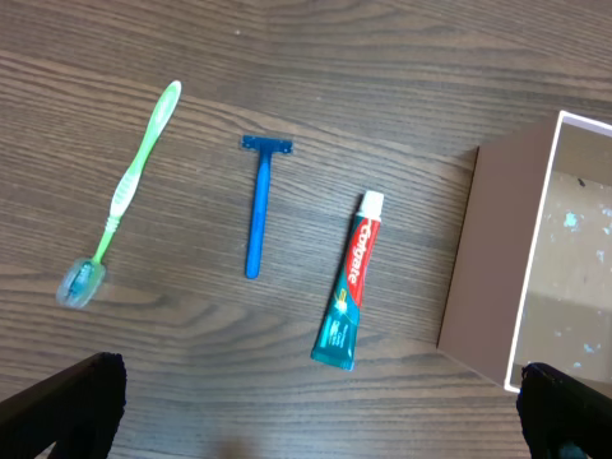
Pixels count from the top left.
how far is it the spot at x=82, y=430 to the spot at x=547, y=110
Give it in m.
Roughly 0.425 m
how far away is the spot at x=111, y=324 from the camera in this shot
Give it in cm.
Roughly 32.4 cm
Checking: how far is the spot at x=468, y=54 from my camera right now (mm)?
Roughly 368 mm
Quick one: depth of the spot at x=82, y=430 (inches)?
Roughly 3.3 in
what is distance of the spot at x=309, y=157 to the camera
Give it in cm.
Roughly 34.7 cm
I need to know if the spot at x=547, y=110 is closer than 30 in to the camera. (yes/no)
Yes
